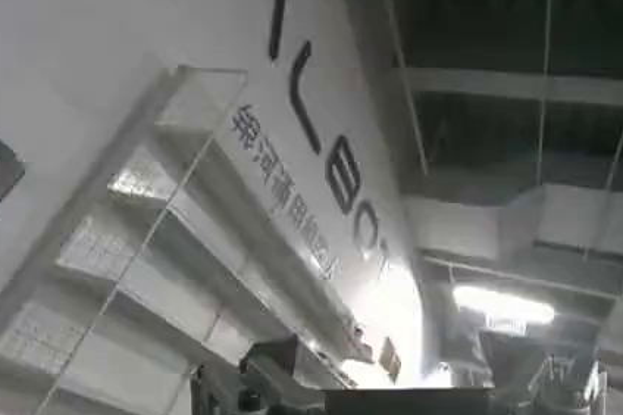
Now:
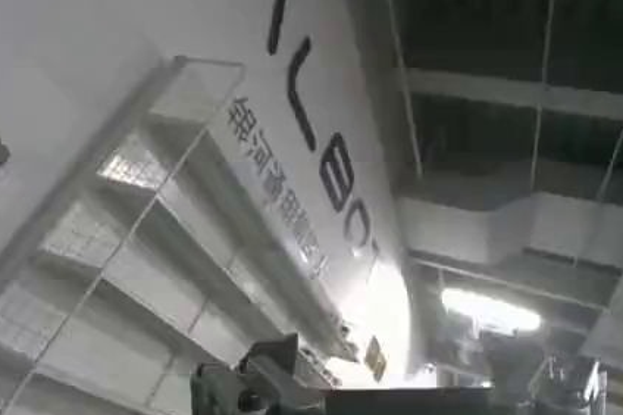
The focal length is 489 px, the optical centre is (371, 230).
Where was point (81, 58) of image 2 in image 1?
[86, 73]
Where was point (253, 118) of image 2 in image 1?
[258, 124]
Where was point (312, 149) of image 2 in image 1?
[317, 152]
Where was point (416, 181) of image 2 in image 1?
[422, 180]
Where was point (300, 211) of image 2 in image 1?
[308, 215]
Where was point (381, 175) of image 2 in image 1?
[387, 176]
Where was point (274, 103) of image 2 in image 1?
[277, 109]
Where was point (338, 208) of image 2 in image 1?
[346, 210]
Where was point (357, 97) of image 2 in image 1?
[360, 99]
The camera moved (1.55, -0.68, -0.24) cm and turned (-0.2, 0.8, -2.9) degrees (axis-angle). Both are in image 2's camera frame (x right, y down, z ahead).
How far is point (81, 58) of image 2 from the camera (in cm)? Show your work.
In image 1: (86, 73)
Lens distortion: small
Without the rotation = (86, 73) rotated by (0.2, -0.8, 2.9) degrees = (85, 55)
Disparity in x = 85 - 81 = 4 px, too small to triangulate
Depth by eye ≈ 167.6 cm
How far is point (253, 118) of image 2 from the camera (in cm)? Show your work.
In image 1: (258, 124)
Lens distortion: small
Without the rotation = (258, 124) rotated by (0.2, -0.8, 2.9) degrees = (256, 116)
Disparity in x = 256 - 253 = 3 px, too small to triangulate
Depth by eye ≈ 267.6 cm
